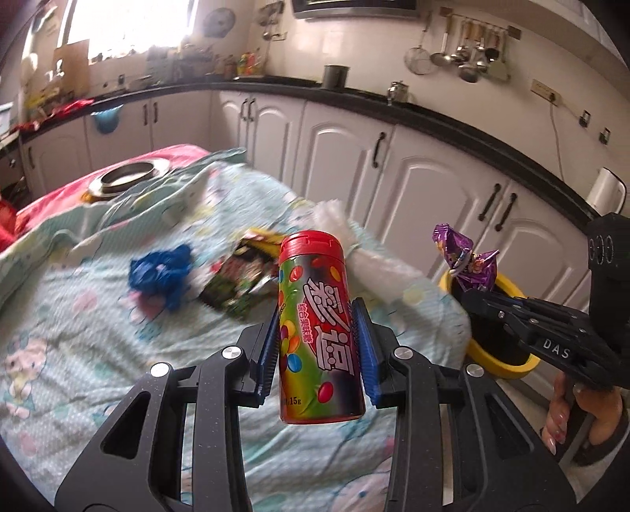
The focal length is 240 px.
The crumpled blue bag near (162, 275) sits 0.207 meters from the camera.
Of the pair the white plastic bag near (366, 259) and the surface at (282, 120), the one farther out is the surface at (282, 120).
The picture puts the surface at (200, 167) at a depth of 0.438 meters.
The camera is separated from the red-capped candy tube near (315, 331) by 0.091 meters.
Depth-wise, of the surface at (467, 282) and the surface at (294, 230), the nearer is the surface at (467, 282).
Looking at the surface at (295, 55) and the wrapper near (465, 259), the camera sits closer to the wrapper near (465, 259).
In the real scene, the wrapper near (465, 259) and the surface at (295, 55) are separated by 1.855 meters, point to point.
